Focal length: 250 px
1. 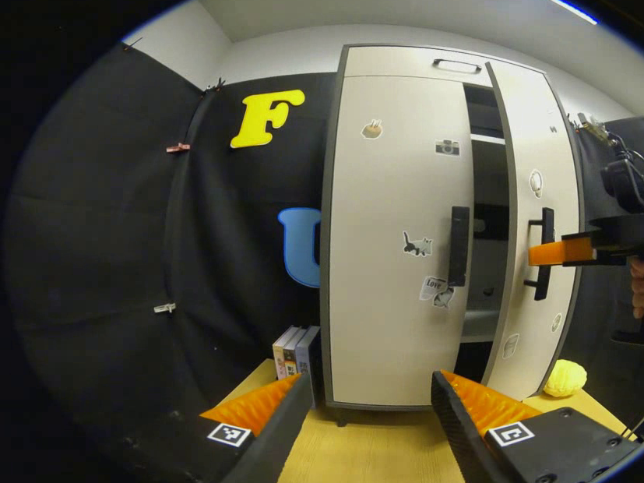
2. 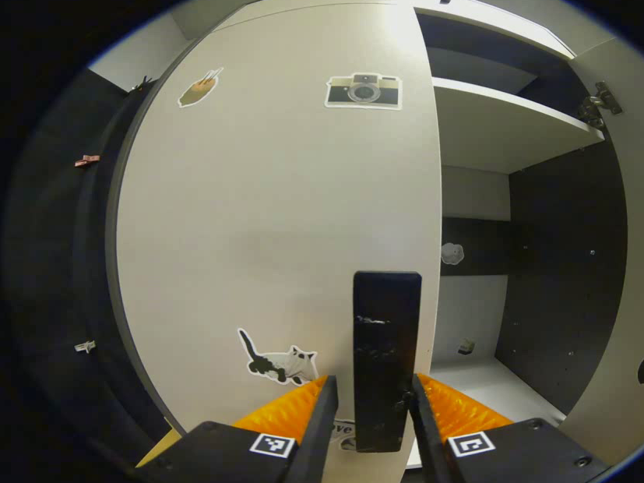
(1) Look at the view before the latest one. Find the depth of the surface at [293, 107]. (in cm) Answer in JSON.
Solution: {"result_cm": 87.0}
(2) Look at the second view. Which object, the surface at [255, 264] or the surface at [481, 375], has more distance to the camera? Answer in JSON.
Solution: {"result": "surface at [481, 375]"}
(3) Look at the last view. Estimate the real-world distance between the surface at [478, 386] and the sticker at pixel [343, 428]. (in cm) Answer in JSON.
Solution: {"result_cm": 32.9}
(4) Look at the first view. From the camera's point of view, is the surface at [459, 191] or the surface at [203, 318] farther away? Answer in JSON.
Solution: {"result": "surface at [203, 318]"}
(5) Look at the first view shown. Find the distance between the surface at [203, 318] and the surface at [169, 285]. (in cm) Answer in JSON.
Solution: {"result_cm": 21.4}
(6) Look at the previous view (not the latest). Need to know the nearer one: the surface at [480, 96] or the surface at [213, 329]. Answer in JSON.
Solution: {"result": "surface at [480, 96]"}
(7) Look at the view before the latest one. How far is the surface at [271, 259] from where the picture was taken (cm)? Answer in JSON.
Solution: {"result_cm": 90.1}
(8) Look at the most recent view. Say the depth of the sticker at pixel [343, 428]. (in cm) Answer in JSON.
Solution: {"result_cm": 14.0}
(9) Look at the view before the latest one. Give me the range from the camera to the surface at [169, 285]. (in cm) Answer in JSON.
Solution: {"result_cm": 89.7}
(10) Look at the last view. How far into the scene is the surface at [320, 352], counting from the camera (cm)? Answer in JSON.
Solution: {"result_cm": 14.1}
